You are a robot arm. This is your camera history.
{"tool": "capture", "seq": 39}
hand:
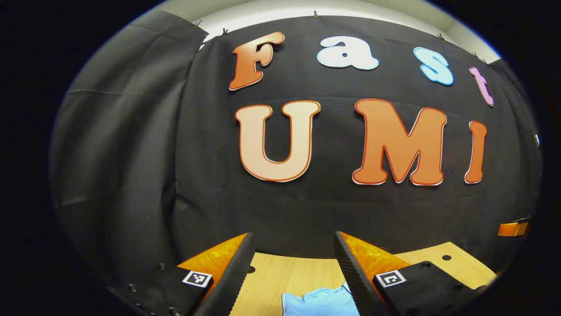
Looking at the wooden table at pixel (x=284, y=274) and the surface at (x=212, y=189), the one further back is the surface at (x=212, y=189).
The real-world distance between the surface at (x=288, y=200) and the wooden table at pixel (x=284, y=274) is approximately 324 mm.
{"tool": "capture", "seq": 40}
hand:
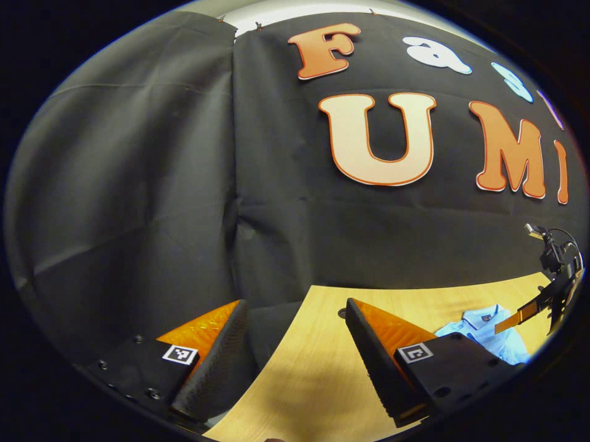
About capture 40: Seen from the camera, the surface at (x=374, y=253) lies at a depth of 562 mm.
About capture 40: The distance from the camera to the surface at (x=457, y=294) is 438 mm.
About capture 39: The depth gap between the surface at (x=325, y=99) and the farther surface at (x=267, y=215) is 83 mm.
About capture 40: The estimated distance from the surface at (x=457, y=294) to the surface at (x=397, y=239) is 328 mm.
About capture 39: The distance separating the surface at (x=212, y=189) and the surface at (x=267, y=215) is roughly 269 mm.
